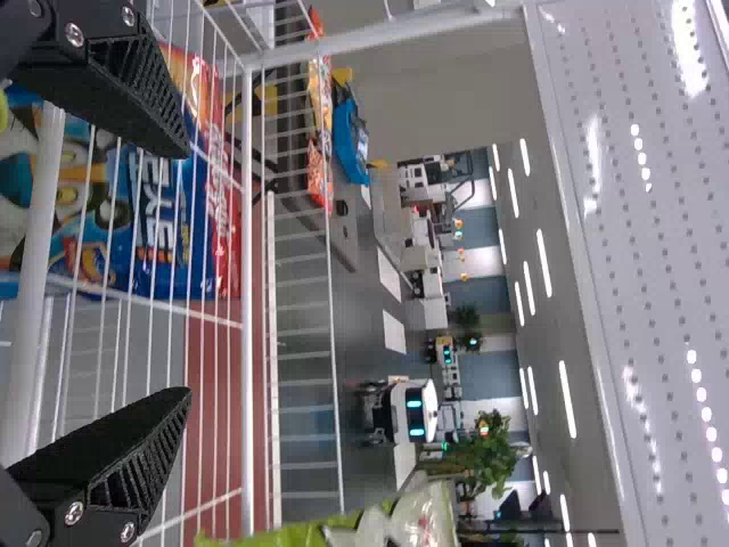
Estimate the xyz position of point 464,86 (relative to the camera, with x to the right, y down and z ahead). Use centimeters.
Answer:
(42.5, -83.3, 201.0)

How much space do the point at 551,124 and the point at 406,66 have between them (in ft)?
5.352

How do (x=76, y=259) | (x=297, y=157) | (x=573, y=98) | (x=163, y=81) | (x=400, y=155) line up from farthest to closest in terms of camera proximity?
(x=400, y=155)
(x=297, y=157)
(x=573, y=98)
(x=76, y=259)
(x=163, y=81)

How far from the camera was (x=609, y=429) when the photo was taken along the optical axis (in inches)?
15.20

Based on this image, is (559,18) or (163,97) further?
(559,18)

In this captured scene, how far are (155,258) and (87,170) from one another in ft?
0.349

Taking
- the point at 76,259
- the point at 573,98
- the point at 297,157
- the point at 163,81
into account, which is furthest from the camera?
the point at 297,157

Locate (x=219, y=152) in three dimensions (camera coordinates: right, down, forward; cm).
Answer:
(-16.8, -13.3, 50.2)

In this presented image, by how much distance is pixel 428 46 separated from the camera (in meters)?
1.834

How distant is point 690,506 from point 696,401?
3.25 inches

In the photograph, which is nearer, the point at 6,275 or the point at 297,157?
the point at 6,275

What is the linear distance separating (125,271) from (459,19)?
0.456 m

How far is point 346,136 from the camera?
5.550ft

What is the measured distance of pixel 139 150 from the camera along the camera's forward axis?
0.441 metres

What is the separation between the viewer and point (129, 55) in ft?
0.376

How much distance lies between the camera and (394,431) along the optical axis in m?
4.234

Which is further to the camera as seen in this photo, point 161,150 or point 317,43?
point 317,43

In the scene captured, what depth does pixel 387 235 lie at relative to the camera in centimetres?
626.3

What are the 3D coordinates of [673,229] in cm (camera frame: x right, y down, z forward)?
(28.1, -3.8, 41.1)

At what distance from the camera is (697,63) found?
0.441 meters

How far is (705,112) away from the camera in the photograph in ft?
1.402

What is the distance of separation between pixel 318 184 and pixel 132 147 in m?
0.883

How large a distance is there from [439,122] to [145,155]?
197.1 centimetres
